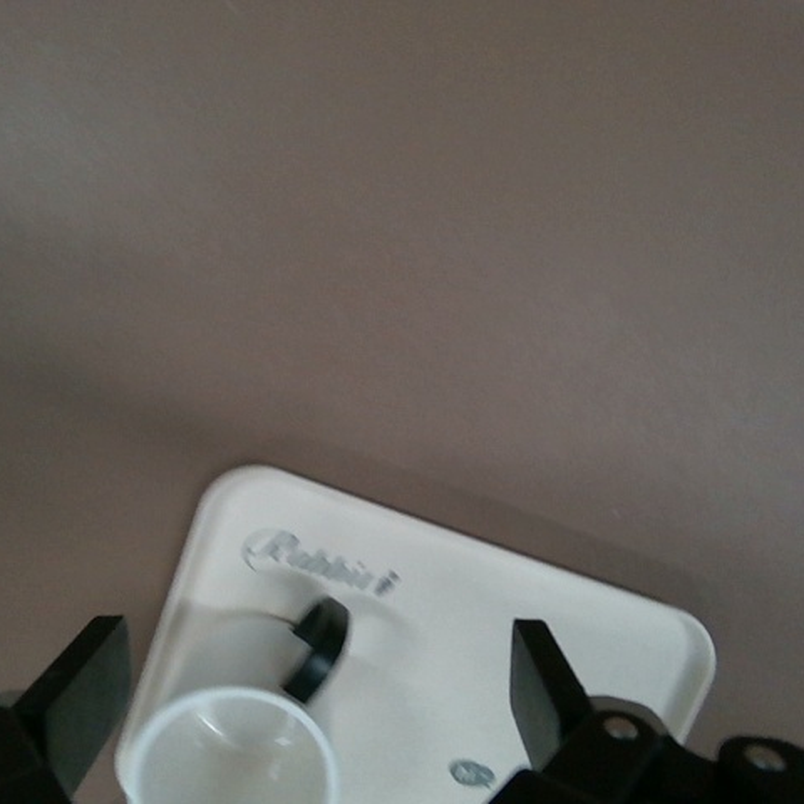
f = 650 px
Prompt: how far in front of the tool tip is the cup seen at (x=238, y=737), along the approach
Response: about 203 millimeters

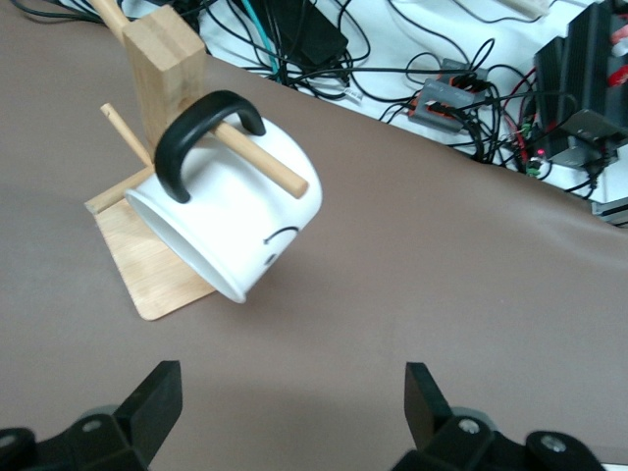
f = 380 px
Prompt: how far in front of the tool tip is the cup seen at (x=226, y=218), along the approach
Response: about 47 millimeters

